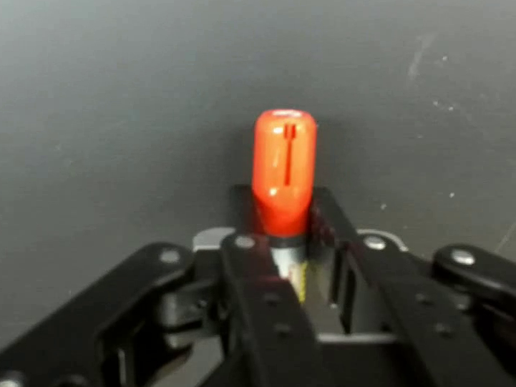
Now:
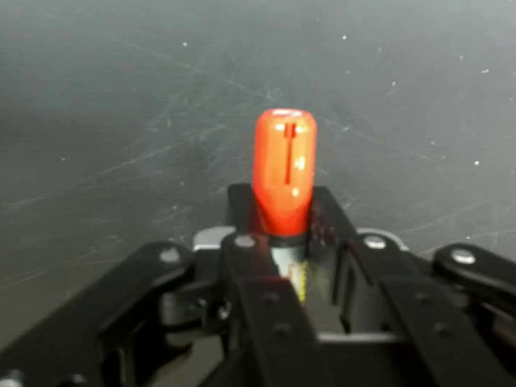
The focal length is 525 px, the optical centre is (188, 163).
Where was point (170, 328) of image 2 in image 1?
on the gripper
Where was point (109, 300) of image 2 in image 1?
on the gripper
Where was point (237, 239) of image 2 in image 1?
on the gripper
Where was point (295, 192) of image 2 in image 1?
moved
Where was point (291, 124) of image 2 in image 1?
moved
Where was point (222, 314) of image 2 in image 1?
on the gripper
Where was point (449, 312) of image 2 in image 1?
on the gripper
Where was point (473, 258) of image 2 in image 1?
on the gripper
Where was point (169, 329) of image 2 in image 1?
on the gripper
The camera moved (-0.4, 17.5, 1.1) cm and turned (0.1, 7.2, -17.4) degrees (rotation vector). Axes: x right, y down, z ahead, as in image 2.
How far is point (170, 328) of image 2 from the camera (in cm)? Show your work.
Same point in image 1: it moves with the camera, so can't triangulate
Estimated depth: about 12.0 cm
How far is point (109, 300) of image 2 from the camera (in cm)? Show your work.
Same point in image 1: it moves with the camera, so can't triangulate
Estimated depth: about 10.4 cm
